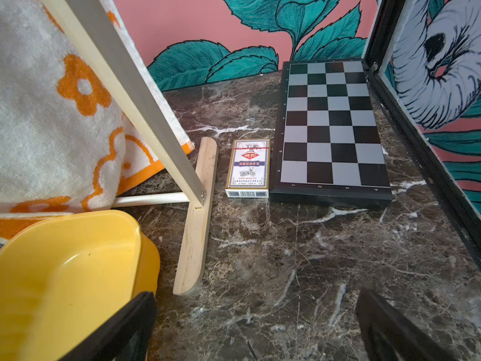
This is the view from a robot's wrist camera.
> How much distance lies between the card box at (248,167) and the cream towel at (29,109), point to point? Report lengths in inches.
8.6 inches
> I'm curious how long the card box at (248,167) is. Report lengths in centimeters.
8.8 centimeters
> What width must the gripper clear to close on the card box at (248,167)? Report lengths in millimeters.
55 millimeters
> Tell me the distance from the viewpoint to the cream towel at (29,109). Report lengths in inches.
6.4 inches
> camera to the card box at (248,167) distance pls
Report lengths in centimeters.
28.8 centimeters
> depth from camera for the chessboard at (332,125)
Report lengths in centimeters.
29.3 centimeters
